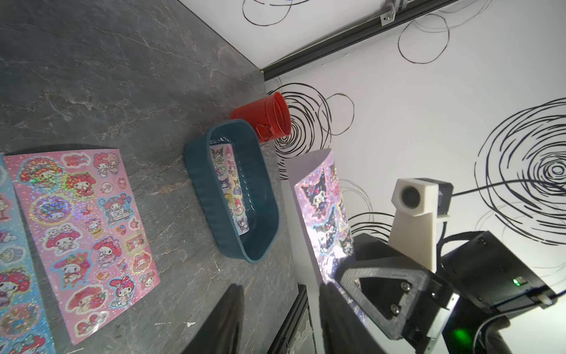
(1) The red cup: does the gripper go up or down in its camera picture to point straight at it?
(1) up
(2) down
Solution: 1
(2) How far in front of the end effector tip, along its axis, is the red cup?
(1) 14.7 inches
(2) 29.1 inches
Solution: 1
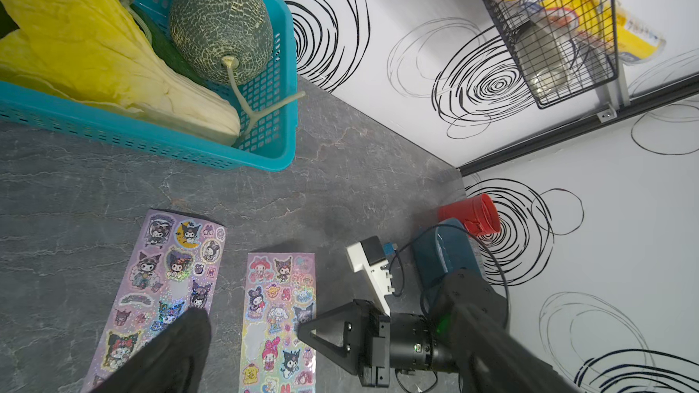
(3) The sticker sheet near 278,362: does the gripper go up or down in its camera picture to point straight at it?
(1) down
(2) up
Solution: 1
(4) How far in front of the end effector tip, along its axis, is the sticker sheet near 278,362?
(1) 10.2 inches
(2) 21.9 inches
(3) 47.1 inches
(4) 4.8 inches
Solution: 4
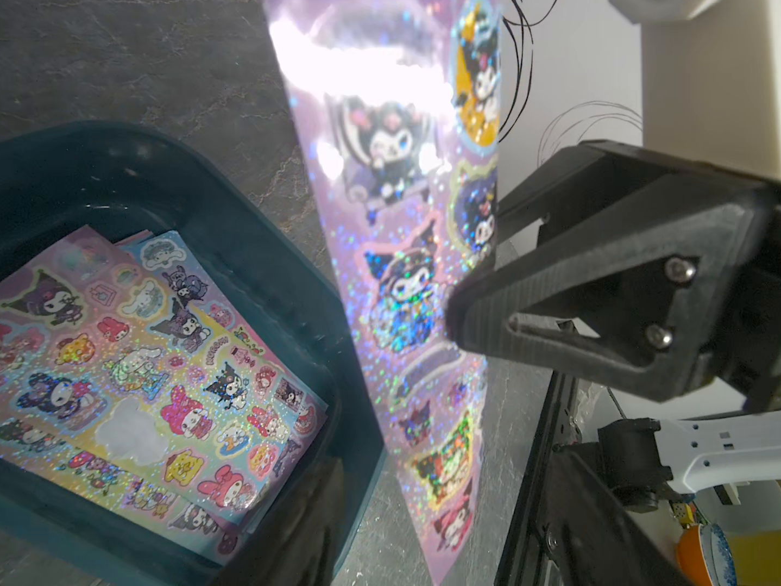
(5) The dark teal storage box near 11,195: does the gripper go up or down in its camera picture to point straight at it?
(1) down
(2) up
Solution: 2
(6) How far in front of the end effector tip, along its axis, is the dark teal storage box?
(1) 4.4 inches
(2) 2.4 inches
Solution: 1
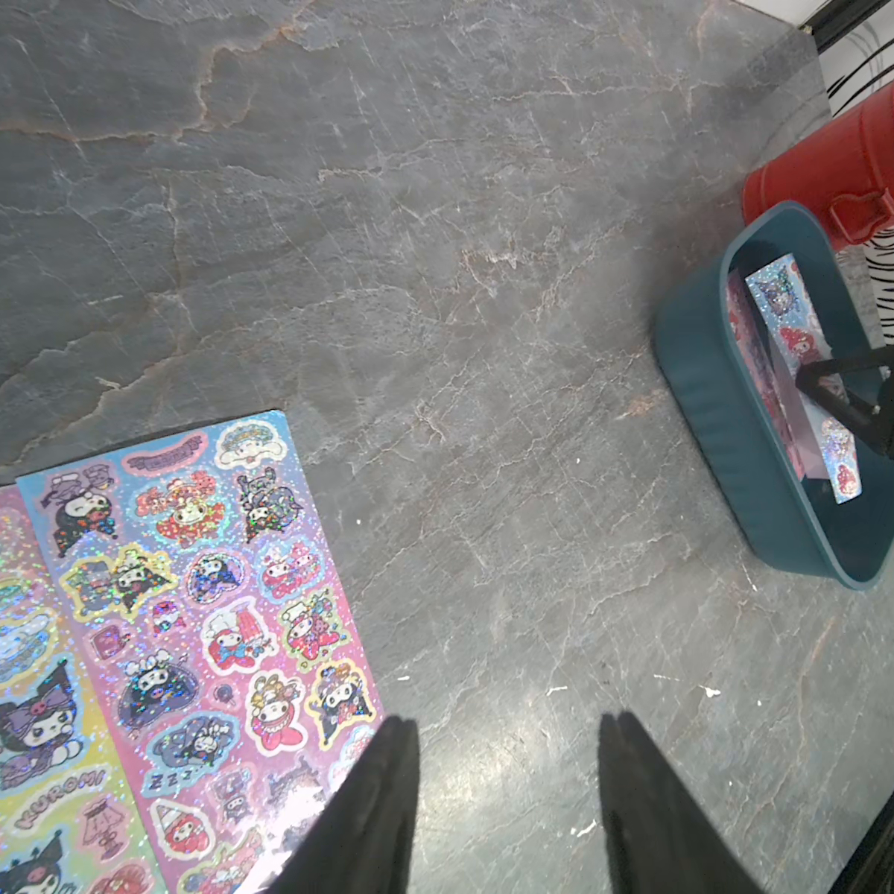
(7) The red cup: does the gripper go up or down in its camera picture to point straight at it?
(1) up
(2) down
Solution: 1
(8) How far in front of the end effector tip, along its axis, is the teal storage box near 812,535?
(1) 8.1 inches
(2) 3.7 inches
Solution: 1
